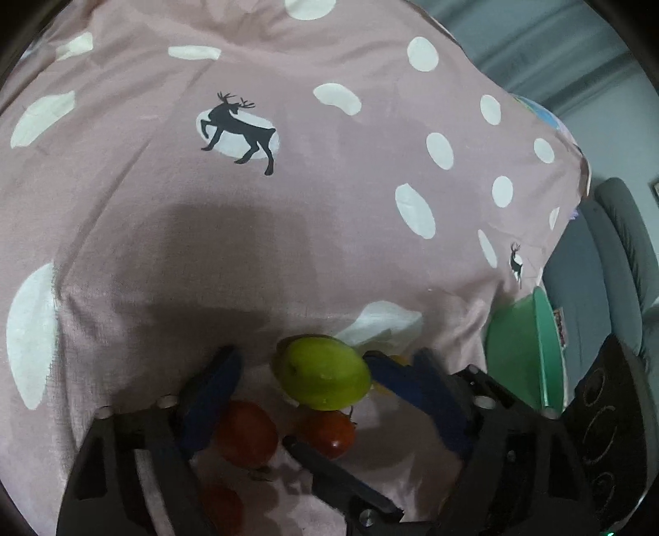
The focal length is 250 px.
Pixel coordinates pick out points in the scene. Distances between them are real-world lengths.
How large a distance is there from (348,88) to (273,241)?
0.286 m

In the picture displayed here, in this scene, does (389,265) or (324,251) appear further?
(389,265)

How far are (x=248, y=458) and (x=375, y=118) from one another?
37.3 centimetres

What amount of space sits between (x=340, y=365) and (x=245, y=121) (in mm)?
195

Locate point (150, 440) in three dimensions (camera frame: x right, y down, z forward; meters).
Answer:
(-0.050, 0.045, 0.048)

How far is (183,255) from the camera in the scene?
4.25 inches

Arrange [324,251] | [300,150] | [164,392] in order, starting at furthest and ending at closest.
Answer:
[300,150], [324,251], [164,392]

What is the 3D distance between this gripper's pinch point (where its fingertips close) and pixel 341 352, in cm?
1.8

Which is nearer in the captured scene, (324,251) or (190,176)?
(190,176)

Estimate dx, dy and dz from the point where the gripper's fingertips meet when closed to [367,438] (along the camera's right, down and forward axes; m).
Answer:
(0.026, 0.063, 0.004)

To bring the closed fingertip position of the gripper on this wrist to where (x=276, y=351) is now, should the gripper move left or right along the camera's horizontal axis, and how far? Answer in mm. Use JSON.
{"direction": "left", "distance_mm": 24}

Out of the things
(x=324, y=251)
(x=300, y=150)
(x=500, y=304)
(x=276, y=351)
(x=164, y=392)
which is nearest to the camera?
(x=164, y=392)

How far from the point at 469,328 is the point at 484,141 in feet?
1.360

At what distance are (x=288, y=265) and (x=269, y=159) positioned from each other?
3.45 inches

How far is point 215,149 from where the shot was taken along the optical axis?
146mm

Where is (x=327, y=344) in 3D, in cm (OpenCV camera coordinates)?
(0.1, 2.9, 11.5)

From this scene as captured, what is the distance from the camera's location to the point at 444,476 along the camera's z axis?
14.6cm

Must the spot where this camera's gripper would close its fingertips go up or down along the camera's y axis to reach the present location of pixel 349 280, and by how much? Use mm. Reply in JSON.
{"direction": "up", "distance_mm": 35}

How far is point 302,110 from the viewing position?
0.222 m

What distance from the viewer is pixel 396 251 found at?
213 mm

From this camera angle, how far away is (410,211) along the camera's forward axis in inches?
9.94

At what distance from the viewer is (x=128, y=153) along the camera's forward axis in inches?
4.14

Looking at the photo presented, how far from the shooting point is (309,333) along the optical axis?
124 mm

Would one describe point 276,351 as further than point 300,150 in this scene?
No

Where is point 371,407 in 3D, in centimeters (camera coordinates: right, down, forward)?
(2.8, 8.0, 14.5)

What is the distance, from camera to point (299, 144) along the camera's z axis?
0.196 m

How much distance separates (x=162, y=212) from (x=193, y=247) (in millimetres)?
28
